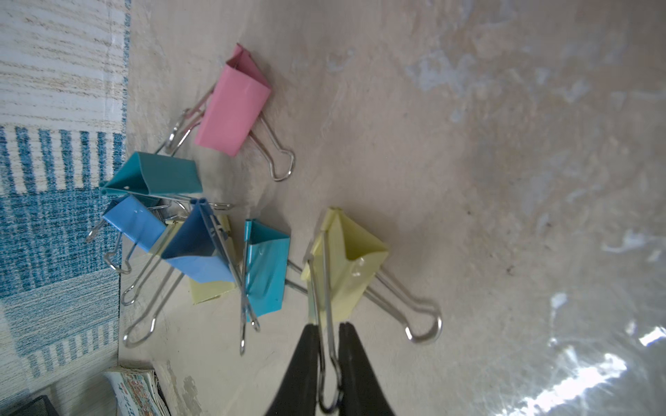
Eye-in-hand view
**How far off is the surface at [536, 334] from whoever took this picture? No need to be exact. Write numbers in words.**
Four inches.

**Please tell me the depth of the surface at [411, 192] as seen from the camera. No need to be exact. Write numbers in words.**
Four inches.

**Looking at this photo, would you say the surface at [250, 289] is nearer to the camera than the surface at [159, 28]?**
Yes.

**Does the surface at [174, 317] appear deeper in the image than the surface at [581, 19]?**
Yes.

